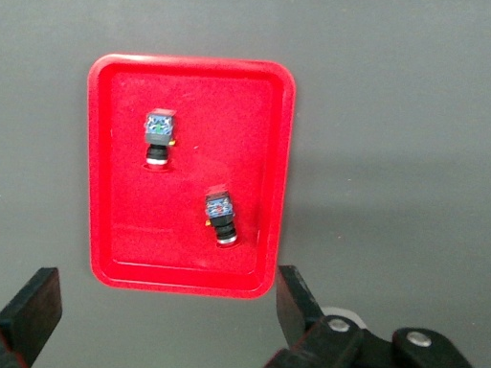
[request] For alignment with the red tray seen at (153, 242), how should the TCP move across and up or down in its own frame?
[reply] You'd move 4.9 cm left and 10.7 cm down.
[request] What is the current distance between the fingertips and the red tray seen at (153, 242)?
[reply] It's 39.4 cm.
